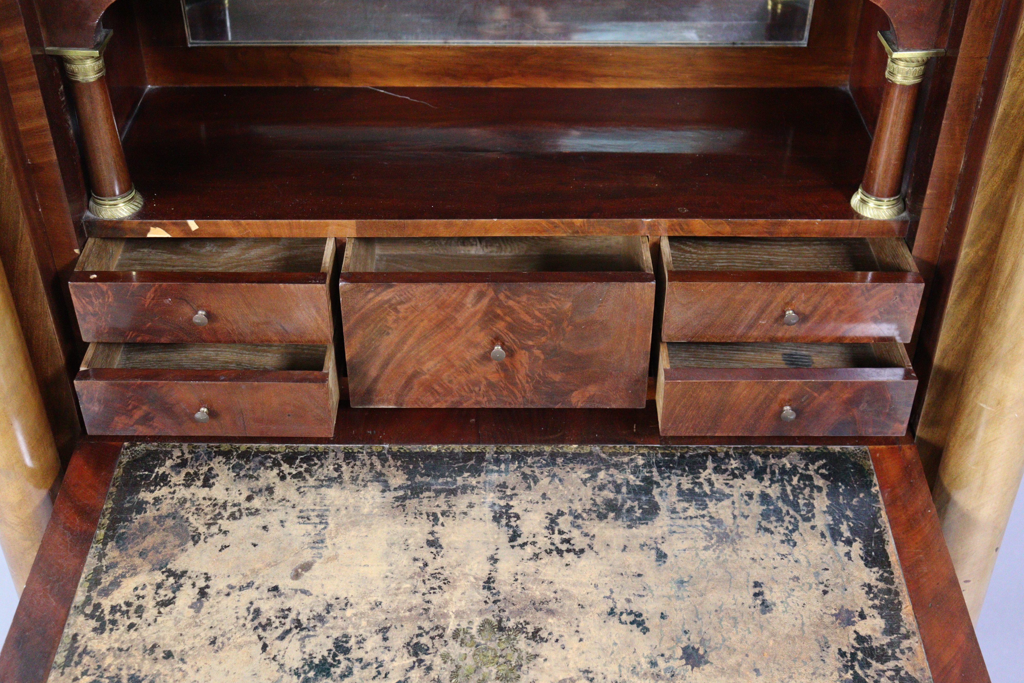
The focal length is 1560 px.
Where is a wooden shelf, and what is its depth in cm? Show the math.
Location: (495, 161)
Opposite edges: (132, 161), (863, 161)
Size in pixels = 863 − 132 = 731 px
Actual size ≈ 74.8 cm
Depth = focal length × actual size ÷ size in pixels = 1560 × 74.8 ÷ 731 = 159.6 cm
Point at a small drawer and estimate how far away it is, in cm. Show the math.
Location: (497, 323)
Opposite edges: (343, 323), (650, 323)
Size in pixels = 650 − 343 = 307 px
Actual size ≈ 30.0 cm
Depth = focal length × actual size ÷ size in pixels = 1560 × 30.0 ÷ 307 = 152.4 cm
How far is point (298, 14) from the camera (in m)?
1.696
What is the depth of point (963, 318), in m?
1.527
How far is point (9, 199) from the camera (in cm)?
145.2
